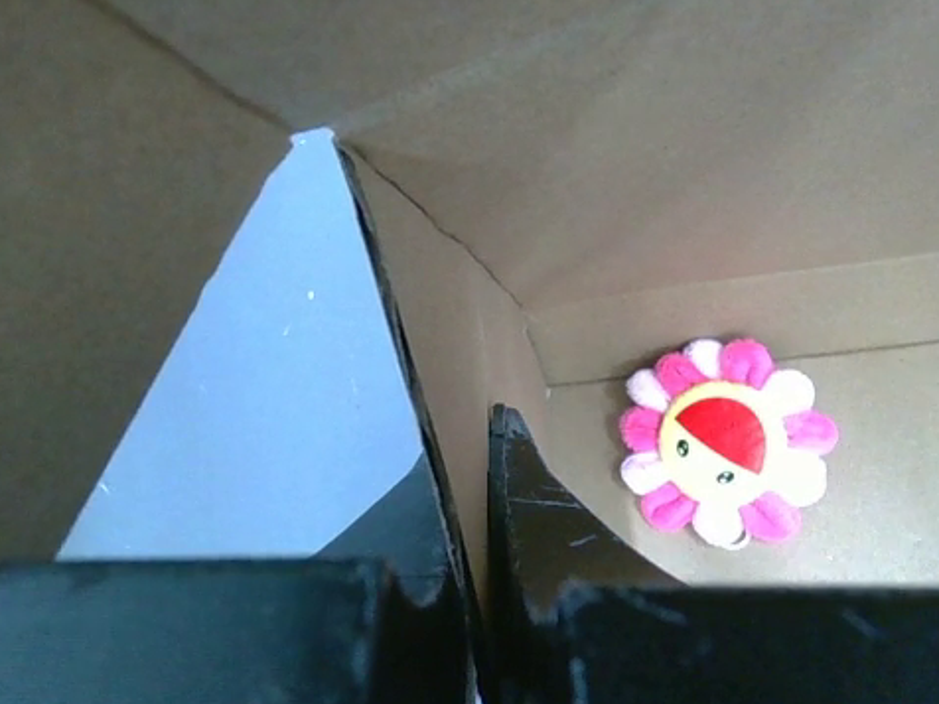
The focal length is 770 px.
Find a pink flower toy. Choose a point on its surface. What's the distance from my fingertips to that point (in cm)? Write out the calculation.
Where the fingertips would meet: pixel (486, 428), depth ≈ 14.9 cm
Pink flower toy: pixel (726, 442), depth ≈ 24.1 cm
Ahead = object depth - fingertip depth = 24.1 - 14.9 = 9.2 cm
Right of the fingertips ≈ 7.6 cm
Down from the fingertips ≈ 1.7 cm
Total distance = sqrt(ahead^2 + right^2 + down^2) = sqrt(9.2^2 + 7.6^2 + 1.7^2) = 12.1 cm
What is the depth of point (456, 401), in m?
0.115
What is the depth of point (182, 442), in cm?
30.7
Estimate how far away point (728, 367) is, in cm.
24.8
